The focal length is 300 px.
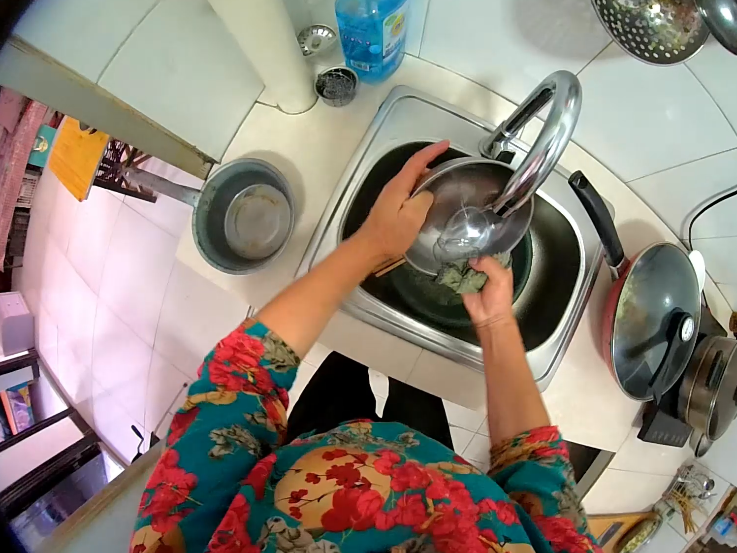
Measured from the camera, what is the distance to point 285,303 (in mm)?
276

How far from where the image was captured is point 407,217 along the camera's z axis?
0.281 m

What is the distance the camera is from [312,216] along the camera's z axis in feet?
1.565

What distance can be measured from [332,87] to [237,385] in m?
0.439

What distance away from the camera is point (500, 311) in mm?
364

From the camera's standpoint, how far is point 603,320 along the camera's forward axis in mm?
414

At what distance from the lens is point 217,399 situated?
0.221 m

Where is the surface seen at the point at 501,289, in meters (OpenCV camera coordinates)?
(0.166, 0.016, 0.354)

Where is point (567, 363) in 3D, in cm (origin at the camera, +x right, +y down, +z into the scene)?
(36.5, 16.3, 45.6)

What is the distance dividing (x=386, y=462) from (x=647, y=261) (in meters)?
0.598

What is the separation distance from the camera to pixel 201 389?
22.9cm

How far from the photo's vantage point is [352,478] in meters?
0.202

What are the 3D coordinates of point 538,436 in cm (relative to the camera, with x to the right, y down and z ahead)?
(19.3, 18.7, 27.5)

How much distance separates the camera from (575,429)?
46.0 centimetres
